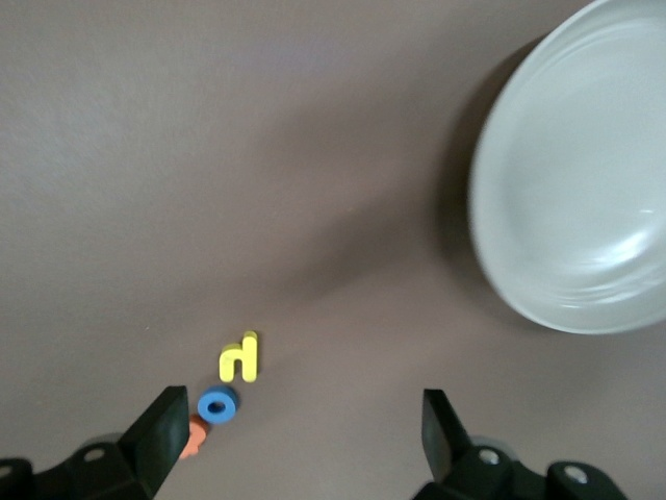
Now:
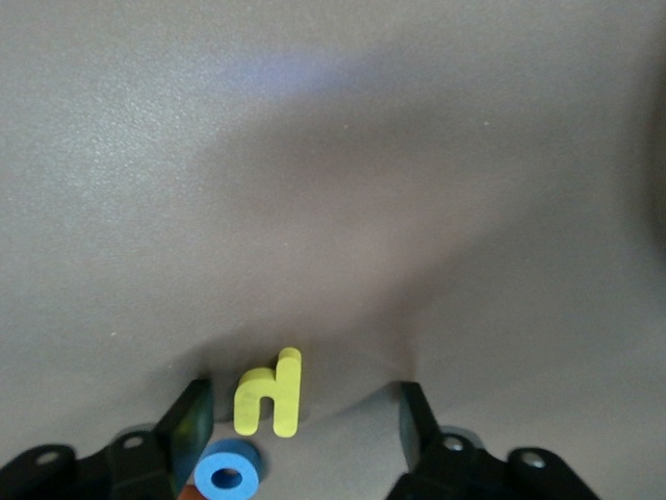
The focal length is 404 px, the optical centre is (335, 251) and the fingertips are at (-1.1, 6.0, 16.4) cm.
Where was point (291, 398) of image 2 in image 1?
[252, 360]
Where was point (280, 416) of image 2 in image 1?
[246, 370]
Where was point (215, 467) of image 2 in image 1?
[209, 401]
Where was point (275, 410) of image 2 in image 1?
[243, 367]
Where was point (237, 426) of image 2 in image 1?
[222, 376]
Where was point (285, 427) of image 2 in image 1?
[249, 376]
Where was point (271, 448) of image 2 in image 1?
[242, 389]
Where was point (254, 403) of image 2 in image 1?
[230, 363]
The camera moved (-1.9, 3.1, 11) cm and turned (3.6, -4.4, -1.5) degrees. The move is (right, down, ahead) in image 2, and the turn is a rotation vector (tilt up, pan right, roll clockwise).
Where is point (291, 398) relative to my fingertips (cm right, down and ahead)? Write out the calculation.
Match in image 1: (252, 360)
Lens distortion: small
Without the rotation = (252, 360) rotated by (-3.6, 4.4, 1.5) degrees = (279, 384)
Shift in y = 384 - 398 = -14 px
Pixels from centre = 384 - 251 = 133 px
Depth = (focal length * move down - pixels from centre * move ahead) / shift = (404 * 3.1 - 133 * 11) / (-14) = (1252.4 - 1463) / (-14) = -210.6 / (-14) = 15.0 cm
Right of the camera = (x - centre x) * depth / focal length = (291 - 335) * 15.0 / 404 = -1.6 cm
Down from the camera = (y - centre y) * depth / focal length = (398 - 251) * 15.0 / 404 = 5.5 cm
From the fingertips = (right, down, depth) - fingertips = (-1.6, 5.5, 15.0) - (-1.1, 6.0, 16.4) = (-0.5, -0.5, -1.4) cm
Between the fingers? yes
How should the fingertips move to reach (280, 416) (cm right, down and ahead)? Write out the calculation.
Match in image 1: (246, 370)
Lens distortion: small
Without the rotation = (246, 370) rotated by (-3.6, 4.4, 1.5) degrees = (273, 394)
Shift in y = 394 - 416 = -22 px
Pixels from centre = 394 - 251 = 143 px
Depth = (focal length * move down - pixels from centre * move ahead) / shift = (404 * 3.1 - 143 * 11) / (-22) = (1252.4 - 1573) / (-22) = -320.6 / (-22) = 14.6 cm
Right of the camera = (x - centre x) * depth / focal length = (280 - 335) * 14.6 / 404 = -2.0 cm
Down from the camera = (y - centre y) * depth / focal length = (416 - 251) * 14.6 / 404 = 6.0 cm
From the fingertips = (right, down, depth) - fingertips = (-2.0, 6.0, 14.6) - (-1.1, 6.0, 16.4) = (-0.9, 0.0, -1.8) cm
Between the fingers? yes
